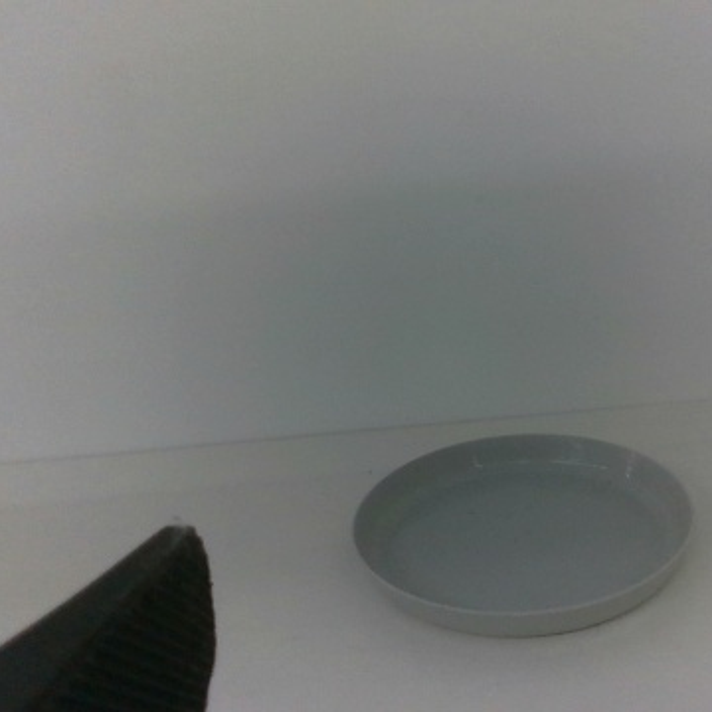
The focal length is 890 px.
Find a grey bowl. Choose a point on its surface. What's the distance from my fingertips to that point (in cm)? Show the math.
Where the fingertips would meet: at (477, 601), depth ≈ 11.9 cm
Grey bowl: at (523, 529), depth ≈ 51.0 cm
Ahead = object depth - fingertip depth = 51.0 - 11.9 = 39.1 cm
Right of the fingertips ≈ 5.0 cm
Down from the fingertips ≈ 6.4 cm
Distance = sqrt(ahead^2 + right^2 + down^2) = sqrt(39.1^2 + 5.0^2 + 6.4^2) = 39.9 cm
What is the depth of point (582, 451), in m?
0.560
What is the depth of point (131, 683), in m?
0.092
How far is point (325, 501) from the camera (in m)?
0.570
